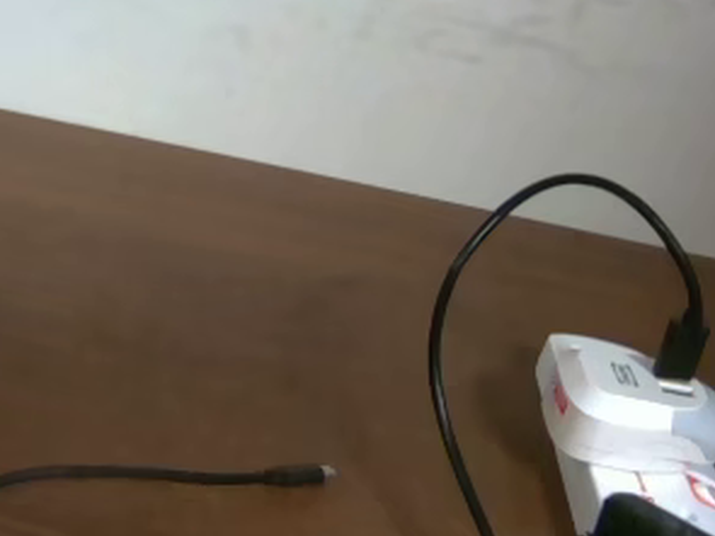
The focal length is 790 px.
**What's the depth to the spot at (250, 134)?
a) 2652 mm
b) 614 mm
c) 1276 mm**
b) 614 mm

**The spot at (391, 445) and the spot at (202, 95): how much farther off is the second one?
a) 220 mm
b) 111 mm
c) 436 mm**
a) 220 mm

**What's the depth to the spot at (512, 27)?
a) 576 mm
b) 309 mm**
a) 576 mm

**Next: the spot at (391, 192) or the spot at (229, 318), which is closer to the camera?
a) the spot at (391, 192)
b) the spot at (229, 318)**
b) the spot at (229, 318)

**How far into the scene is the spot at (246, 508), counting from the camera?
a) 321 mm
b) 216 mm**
a) 321 mm

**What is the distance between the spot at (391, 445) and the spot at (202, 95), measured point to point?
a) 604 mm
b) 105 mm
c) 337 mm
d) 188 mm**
c) 337 mm

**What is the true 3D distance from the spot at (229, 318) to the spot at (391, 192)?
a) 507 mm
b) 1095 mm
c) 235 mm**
c) 235 mm

